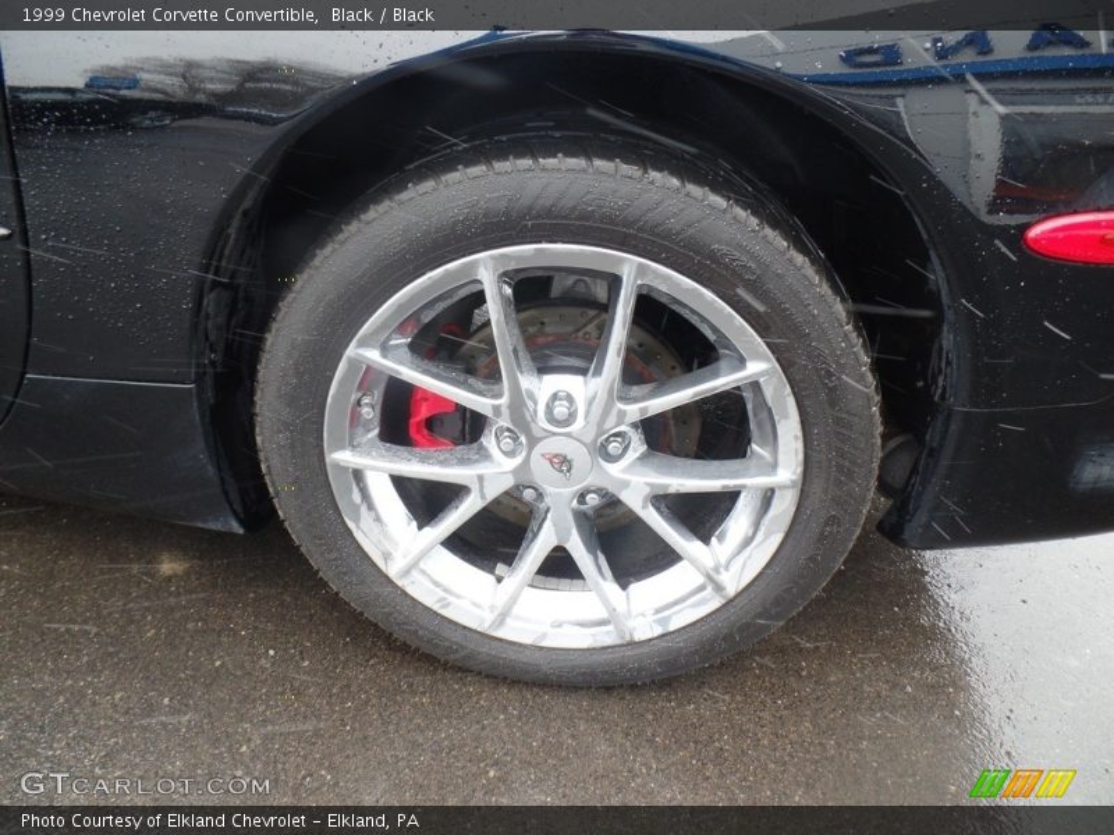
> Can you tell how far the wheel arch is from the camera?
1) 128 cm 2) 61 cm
1
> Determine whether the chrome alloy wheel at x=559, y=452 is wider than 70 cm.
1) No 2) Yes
1
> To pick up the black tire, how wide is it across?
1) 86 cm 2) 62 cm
2
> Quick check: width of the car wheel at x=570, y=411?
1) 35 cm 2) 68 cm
2
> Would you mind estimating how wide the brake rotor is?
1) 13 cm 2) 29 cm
2
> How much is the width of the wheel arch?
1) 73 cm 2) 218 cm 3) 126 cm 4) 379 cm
1
